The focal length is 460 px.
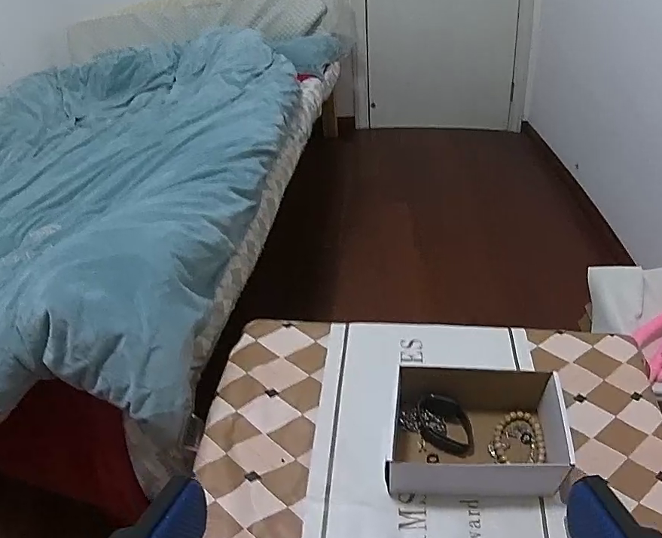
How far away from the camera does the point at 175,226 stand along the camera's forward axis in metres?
0.648

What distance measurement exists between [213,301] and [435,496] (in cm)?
45.1

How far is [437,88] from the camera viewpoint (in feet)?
7.785

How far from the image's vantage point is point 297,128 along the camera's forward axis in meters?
1.385

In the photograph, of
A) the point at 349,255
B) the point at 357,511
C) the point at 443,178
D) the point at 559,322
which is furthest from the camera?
the point at 443,178

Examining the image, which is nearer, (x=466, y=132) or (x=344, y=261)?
(x=344, y=261)

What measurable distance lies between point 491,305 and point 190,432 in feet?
3.277

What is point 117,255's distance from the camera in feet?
1.861

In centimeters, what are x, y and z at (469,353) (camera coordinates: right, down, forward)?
(18.3, 10.9, 58.5)

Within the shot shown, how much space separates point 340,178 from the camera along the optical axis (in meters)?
2.051

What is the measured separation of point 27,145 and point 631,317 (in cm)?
198.0

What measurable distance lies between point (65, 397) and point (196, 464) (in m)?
0.228

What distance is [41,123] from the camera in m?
1.521

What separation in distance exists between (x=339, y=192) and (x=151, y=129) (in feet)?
3.061

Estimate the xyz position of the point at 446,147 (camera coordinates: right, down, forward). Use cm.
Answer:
(57.8, -64.4, 229.8)

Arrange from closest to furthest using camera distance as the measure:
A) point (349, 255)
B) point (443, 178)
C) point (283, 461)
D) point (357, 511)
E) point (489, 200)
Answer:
point (357, 511), point (283, 461), point (349, 255), point (489, 200), point (443, 178)

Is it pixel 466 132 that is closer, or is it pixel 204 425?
pixel 204 425

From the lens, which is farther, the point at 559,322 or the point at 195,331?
the point at 559,322

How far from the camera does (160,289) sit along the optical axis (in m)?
0.559

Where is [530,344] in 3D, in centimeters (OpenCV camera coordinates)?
(27.2, 9.8, 58.5)

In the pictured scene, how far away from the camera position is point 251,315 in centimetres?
135.0

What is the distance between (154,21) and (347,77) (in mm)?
1107

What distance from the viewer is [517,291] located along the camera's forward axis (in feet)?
4.451
